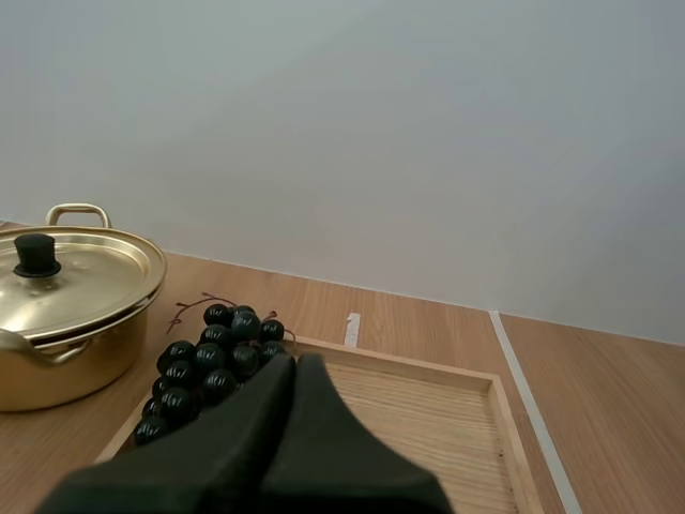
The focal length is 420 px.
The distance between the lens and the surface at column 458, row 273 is 48.7 centimetres.
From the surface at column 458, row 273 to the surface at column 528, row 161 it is 14.4 centimetres.
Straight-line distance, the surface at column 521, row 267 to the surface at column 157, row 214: 43.3 centimetres.
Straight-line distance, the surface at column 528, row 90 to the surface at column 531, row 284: 21.4 centimetres.
